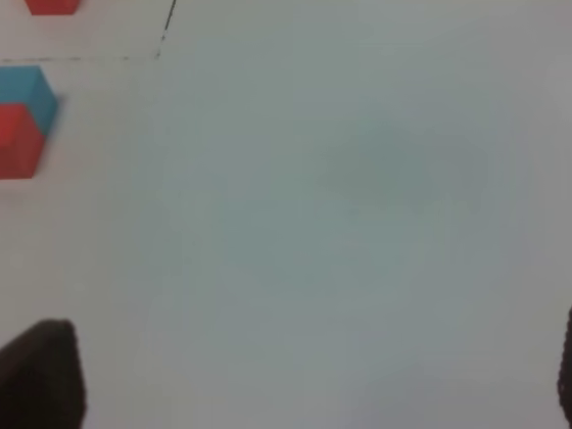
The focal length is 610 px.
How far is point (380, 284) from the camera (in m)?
0.390
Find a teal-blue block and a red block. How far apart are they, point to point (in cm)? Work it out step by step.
Teal-blue block: at (8, 84), depth ≈ 46.3 cm
Red block: at (5, 140), depth ≈ 43.2 cm
Difference in the image plane ≈ 4.6 cm
Depth difference = 46.3 - 43.2 = 3.1 cm
Total distance = sqrt(difference in the image plane^2 + depth difference^2) = sqrt(4.6^2 + 3.1^2) = 5.5 cm
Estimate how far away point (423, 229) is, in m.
0.415
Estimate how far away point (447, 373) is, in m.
0.353
